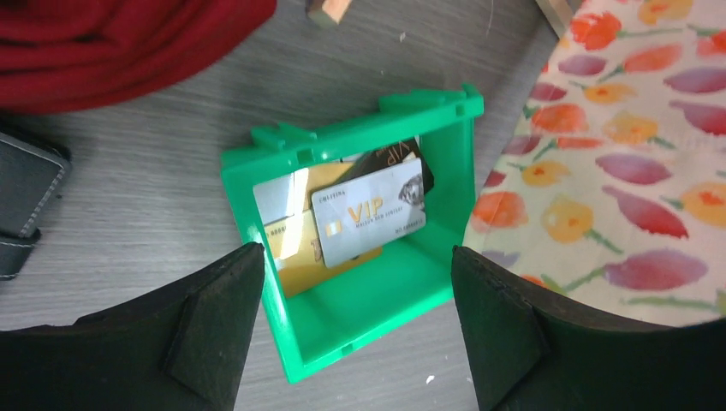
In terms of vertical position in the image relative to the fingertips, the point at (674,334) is further down.
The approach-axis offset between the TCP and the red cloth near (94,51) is 5 centimeters.
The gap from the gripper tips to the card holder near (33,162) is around 14 centimeters.
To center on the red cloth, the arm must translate left.
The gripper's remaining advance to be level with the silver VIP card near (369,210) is 8 centimeters.
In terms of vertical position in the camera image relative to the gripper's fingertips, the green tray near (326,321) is further down.
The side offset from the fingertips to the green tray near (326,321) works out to 2 centimeters to the left.
